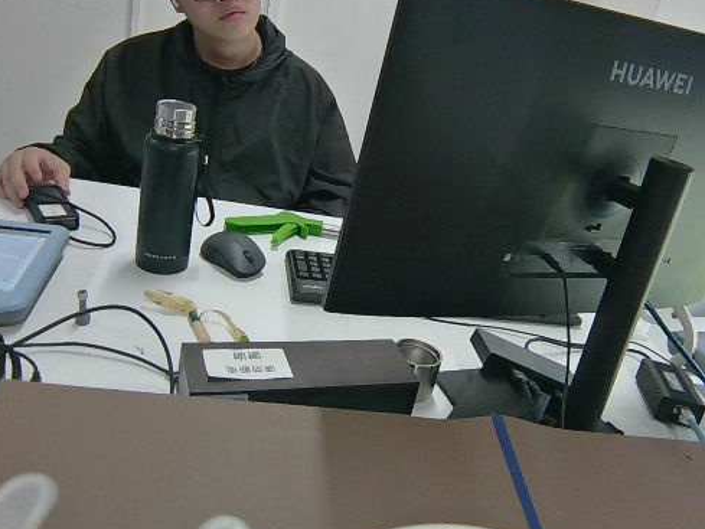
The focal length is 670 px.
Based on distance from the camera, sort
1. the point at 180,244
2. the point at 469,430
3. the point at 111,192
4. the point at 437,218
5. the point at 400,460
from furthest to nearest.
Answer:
the point at 111,192 > the point at 180,244 > the point at 437,218 > the point at 469,430 > the point at 400,460

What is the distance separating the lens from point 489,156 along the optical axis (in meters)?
0.587

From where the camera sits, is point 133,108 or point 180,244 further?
point 133,108

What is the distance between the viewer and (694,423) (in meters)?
0.761

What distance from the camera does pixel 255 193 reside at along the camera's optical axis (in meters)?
1.332

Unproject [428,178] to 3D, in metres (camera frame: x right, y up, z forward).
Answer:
(0.067, 0.076, 0.581)

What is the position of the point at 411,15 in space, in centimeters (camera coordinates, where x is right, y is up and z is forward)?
(4.5, 19.1, 50.2)

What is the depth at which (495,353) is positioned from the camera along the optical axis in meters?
0.756

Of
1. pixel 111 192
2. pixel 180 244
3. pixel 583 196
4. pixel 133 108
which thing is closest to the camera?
pixel 583 196

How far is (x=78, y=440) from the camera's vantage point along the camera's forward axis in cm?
47.1

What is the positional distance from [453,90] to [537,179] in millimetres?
133

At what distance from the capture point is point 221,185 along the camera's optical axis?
1.309 metres

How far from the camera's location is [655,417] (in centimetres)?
81.7

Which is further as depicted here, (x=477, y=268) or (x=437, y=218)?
(x=477, y=268)

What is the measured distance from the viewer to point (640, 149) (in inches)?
25.25

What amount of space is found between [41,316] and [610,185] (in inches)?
24.96

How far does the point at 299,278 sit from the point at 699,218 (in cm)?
51.5

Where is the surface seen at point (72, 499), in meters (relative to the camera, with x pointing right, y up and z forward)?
(-0.172, -0.145, 0.426)

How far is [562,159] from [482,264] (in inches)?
4.98

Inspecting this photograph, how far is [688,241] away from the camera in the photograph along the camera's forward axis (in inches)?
29.64

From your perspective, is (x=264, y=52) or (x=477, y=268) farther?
(x=264, y=52)

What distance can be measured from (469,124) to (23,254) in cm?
57.7

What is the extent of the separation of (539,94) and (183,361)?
15.99 inches
